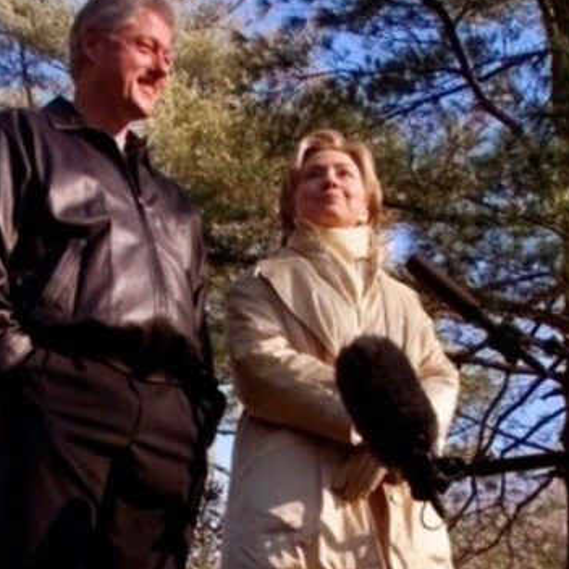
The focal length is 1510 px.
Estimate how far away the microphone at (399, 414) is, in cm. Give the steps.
Edges: (354, 337), (445, 515)
Actual size across the line of sight ~ 29.9 cm
Size in pixels = sqrt((445 - 354)**2 + (515 - 337)**2) = 200 px
Distance = focal length * actual size / size in pixels = 1510 * 29.9 / 200 = 225.7 cm
